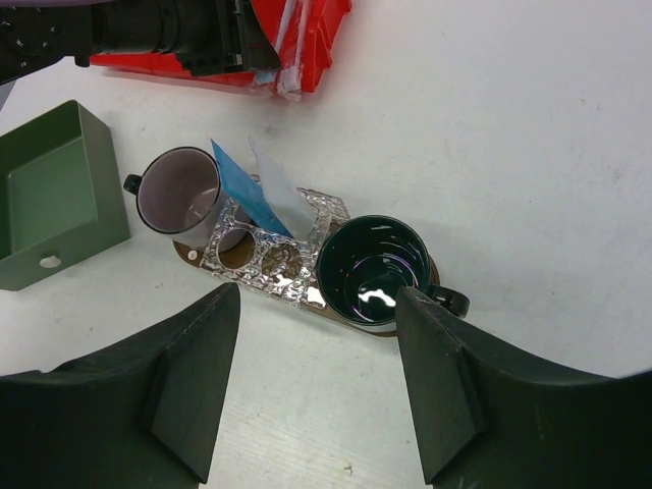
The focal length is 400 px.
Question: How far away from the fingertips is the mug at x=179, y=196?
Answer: 33.1 centimetres.

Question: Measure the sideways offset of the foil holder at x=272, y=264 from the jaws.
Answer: Left by 4.0 centimetres.

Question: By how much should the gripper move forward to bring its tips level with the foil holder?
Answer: 12.3 centimetres.

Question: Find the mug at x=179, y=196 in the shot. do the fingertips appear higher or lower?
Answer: Lower.

